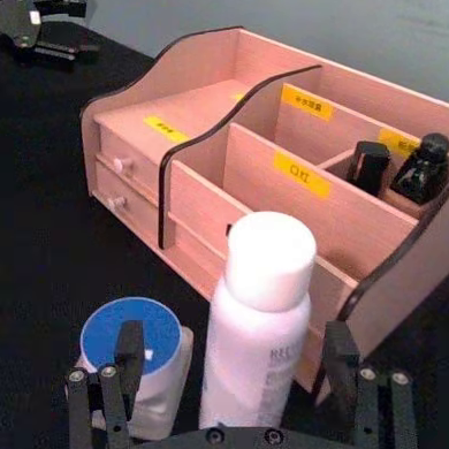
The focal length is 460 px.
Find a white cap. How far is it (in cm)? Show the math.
Location: (271, 260)
Endpoints: (266, 311), (275, 211)
Apparent size = sqrt((275 - 266)^2 + (311 - 211)^2) = 100 px
Real size: about 4.1 cm
Depth = focal length * real size / apparent size = 460 * 4.1 / 100 = 18.9 cm
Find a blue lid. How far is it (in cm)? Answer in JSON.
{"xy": [108, 330], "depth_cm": 24.6}
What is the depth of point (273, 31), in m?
0.585
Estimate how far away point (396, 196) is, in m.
0.283
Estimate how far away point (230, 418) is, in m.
0.220
